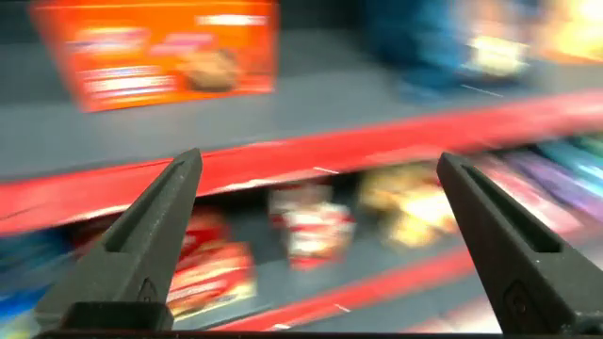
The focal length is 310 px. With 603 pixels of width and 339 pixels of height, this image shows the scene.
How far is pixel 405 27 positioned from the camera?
1.236ft

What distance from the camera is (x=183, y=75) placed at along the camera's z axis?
0.348m

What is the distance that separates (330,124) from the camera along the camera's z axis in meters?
0.333

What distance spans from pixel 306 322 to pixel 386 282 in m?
0.193

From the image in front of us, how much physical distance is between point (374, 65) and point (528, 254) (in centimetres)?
42.0

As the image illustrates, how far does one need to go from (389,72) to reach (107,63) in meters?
0.347

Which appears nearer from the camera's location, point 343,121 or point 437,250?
point 343,121

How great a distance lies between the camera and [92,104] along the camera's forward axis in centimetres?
32.9

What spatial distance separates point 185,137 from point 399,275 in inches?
22.35

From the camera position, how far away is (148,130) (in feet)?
1.015

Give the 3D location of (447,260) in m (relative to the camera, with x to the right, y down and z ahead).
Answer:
(0.337, 0.208, 0.712)

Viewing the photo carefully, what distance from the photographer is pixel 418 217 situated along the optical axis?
25.64 inches

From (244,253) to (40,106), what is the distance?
445 millimetres

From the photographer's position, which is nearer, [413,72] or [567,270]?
[567,270]

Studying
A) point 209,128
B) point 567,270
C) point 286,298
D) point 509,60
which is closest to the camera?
point 567,270

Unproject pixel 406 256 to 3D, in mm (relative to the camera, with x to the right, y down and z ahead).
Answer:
(240, 196, 703)

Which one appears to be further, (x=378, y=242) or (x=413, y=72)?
(x=378, y=242)

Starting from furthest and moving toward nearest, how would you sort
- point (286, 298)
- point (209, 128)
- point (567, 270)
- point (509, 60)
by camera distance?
point (286, 298)
point (509, 60)
point (209, 128)
point (567, 270)

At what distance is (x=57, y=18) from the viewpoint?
0.276 m

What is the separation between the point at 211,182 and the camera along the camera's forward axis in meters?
0.304

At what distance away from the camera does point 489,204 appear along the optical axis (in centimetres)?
9.3

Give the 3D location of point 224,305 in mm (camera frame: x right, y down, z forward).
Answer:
(-145, 258, 588)

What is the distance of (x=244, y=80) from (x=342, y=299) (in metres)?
0.497
